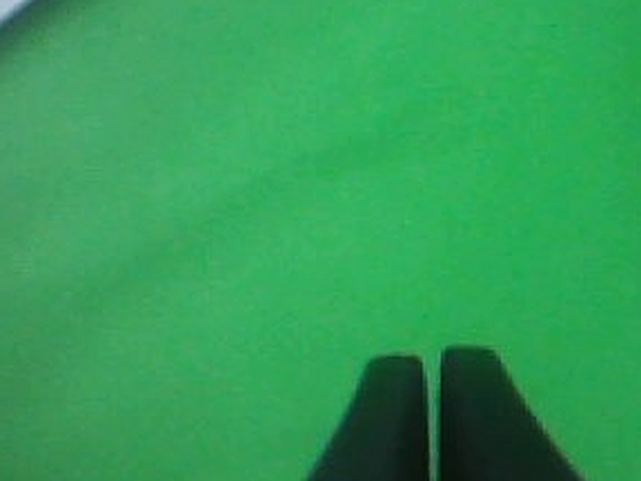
Question: What distance is the point at (370, 393) from the camera at?
Answer: Approximately 10.9 centimeters.

Question: Can you tell how much farther the camera is from the point at (530, 25) than from the point at (544, 450)?
Answer: Approximately 9.9 centimeters.

Question: Find the distance between the point at (633, 56) and the camera.
Answer: Approximately 18.5 centimeters.

Question: Out of the point at (586, 47) and the point at (354, 439), which one is the farther away?
Answer: The point at (586, 47).

Question: What's the range from the camera to the point at (630, 335)?
Answer: Approximately 18.3 centimeters.

